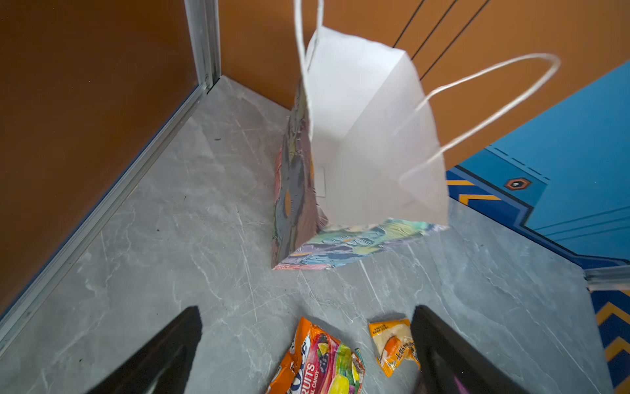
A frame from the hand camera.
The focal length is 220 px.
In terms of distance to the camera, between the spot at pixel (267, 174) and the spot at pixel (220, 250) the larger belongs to the spot at pixel (267, 174).
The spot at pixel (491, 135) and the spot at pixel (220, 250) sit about 56.0 centimetres from each other.
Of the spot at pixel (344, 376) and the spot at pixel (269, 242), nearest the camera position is the spot at pixel (344, 376).
